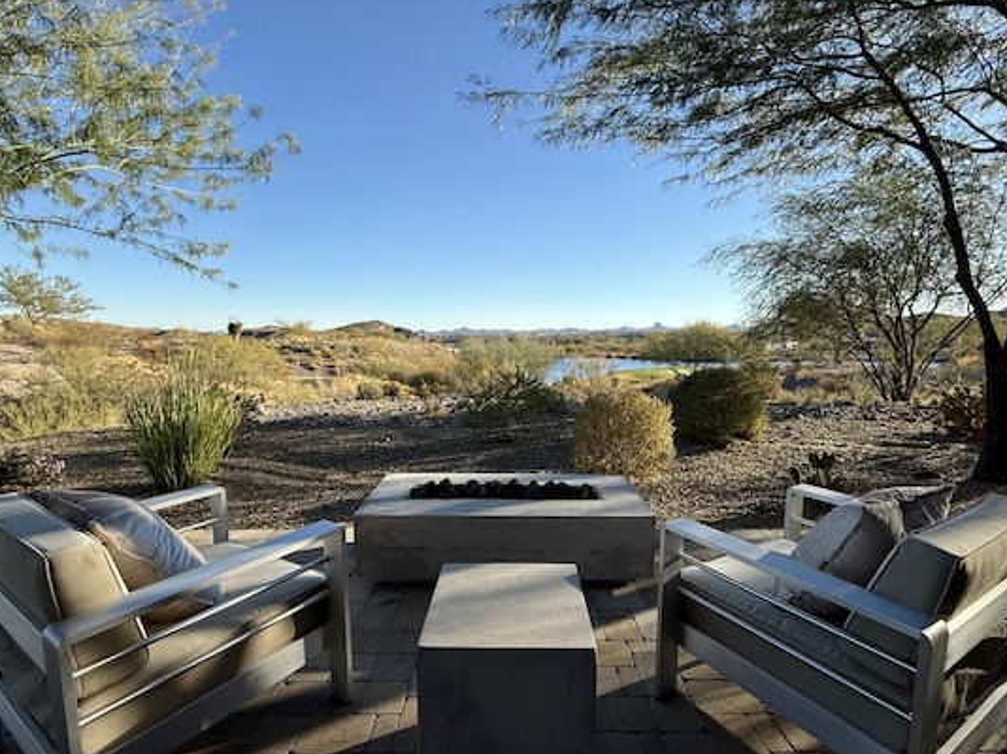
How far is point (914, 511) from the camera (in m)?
1.687
